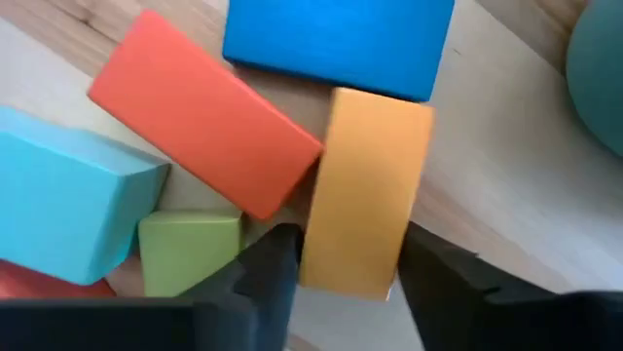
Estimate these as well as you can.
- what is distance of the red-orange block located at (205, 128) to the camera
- Approximately 8.1 cm.
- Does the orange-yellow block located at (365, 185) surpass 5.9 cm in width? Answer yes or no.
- No.
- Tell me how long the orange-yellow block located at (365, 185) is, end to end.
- Approximately 5.6 cm.
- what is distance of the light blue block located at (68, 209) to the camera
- Approximately 7.4 cm.
